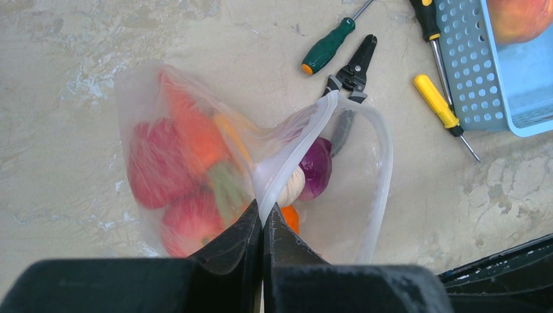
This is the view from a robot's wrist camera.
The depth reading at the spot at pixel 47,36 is 31.2 centimeters.
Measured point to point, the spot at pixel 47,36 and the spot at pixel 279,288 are 41.1 centimeters apart.
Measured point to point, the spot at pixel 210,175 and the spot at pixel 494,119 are 32.3 centimeters apart.
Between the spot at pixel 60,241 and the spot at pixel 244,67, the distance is 29.4 centimeters.
